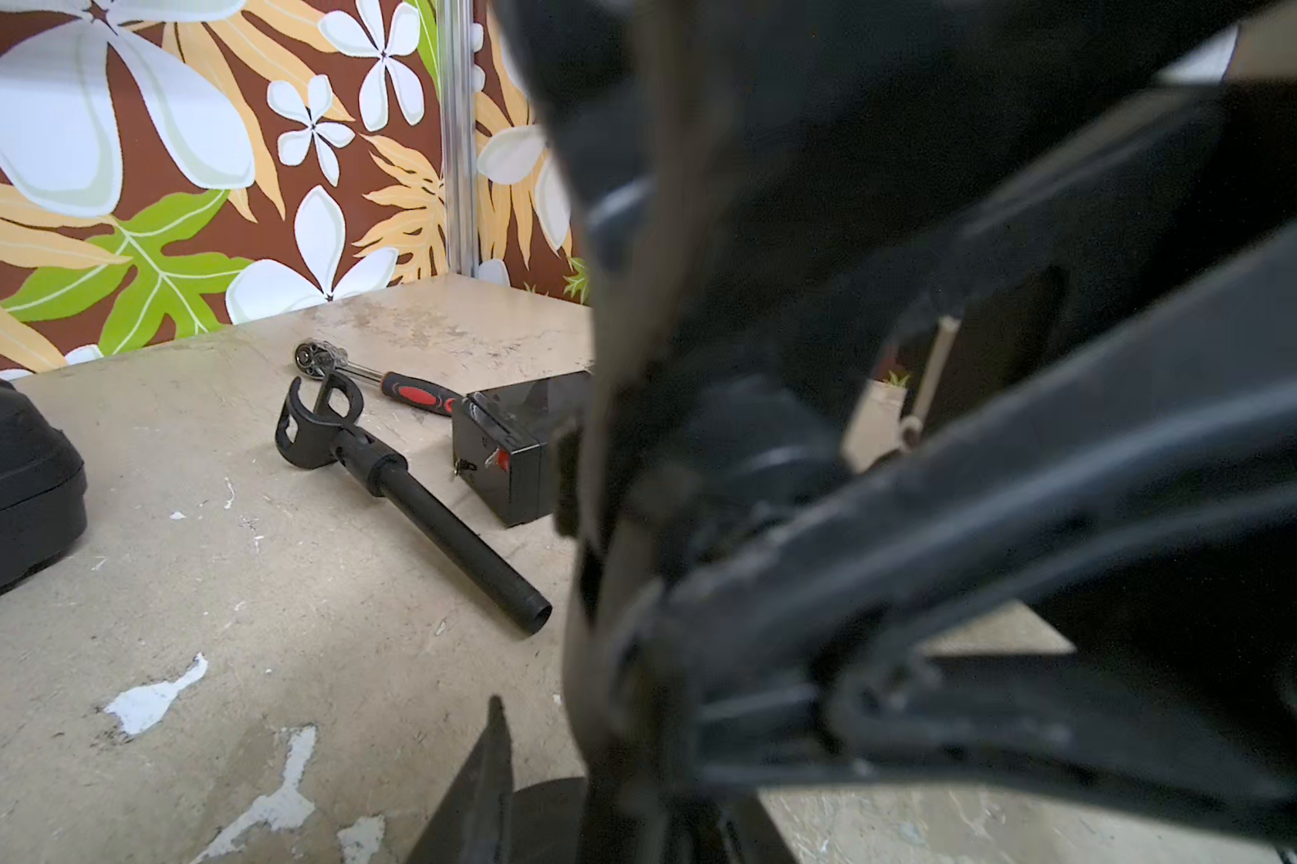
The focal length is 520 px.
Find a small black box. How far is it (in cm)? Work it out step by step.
Pixel: (508, 419)
Edges: (515, 383), (541, 515)
Apparent span = sqrt((541 - 515)^2 + (515 - 383)^2) = 135 px
Physical span ≈ 8.1 cm
Depth = focal length * physical span / apparent span = 520 * 8.1 / 135 = 31.2 cm
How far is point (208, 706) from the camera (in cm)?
18.8
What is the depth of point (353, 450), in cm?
27.4
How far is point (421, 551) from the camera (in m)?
0.265
